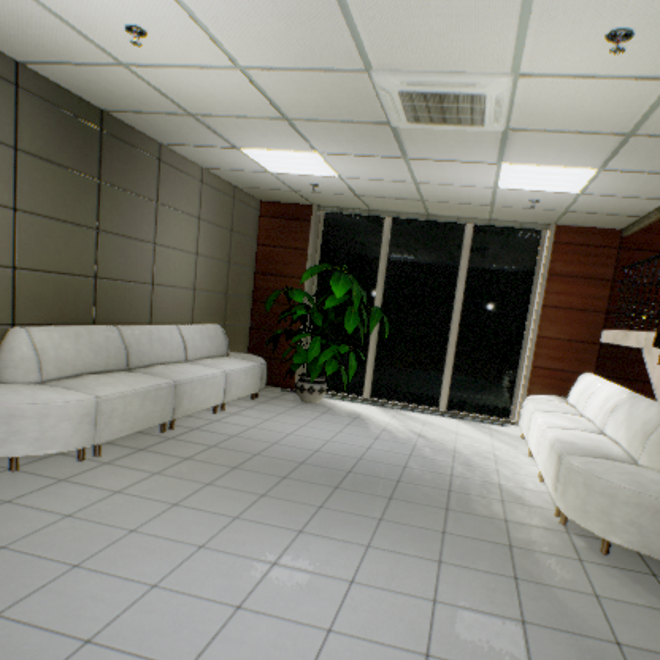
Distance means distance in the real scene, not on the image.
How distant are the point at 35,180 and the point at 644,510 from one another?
225 inches

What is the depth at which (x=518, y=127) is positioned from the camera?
14.7ft

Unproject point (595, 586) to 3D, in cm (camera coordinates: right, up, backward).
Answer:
(177, -170, -310)

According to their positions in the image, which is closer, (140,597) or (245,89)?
(140,597)

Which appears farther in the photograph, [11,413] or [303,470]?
[303,470]

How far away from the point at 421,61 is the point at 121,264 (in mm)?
4012

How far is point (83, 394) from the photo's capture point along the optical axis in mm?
4522

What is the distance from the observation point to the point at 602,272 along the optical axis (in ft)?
26.0

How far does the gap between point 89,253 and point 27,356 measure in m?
1.39

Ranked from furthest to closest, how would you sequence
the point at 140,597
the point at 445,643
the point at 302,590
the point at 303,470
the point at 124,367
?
the point at 124,367, the point at 303,470, the point at 302,590, the point at 140,597, the point at 445,643

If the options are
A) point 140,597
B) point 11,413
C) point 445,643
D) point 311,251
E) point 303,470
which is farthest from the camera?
point 311,251

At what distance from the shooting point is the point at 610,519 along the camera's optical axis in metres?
3.51

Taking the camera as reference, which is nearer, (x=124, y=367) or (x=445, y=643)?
(x=445, y=643)

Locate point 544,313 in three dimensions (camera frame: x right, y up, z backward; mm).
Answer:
(3517, 232, -8162)

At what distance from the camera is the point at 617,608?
9.35 ft

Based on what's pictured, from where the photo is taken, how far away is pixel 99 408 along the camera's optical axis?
15.1 feet

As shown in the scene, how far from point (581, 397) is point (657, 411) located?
2.38m

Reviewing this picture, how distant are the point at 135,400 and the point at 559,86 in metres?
4.46

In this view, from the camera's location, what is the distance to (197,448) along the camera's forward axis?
525 cm

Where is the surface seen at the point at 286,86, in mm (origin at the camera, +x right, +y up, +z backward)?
(-328, 1902, -4333)

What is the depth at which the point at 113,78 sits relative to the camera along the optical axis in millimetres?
4703

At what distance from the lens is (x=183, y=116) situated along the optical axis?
5.44 meters

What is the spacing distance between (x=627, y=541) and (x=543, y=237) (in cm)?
590
